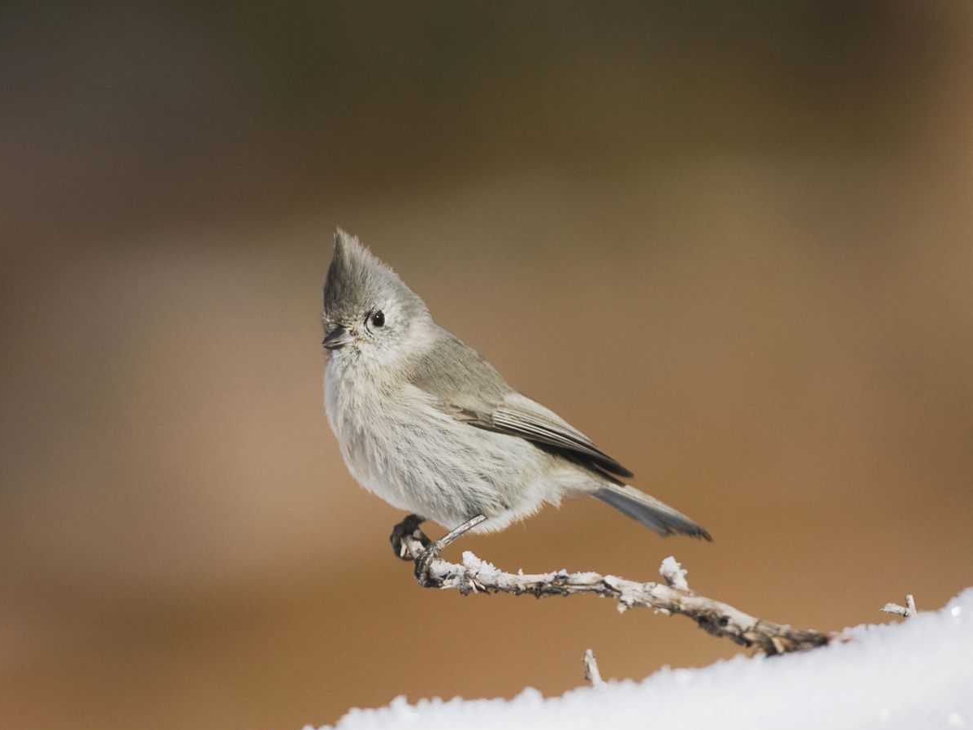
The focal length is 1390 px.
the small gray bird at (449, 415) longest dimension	13.5 cm
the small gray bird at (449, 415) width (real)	6.2 cm
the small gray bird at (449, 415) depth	43.1 cm
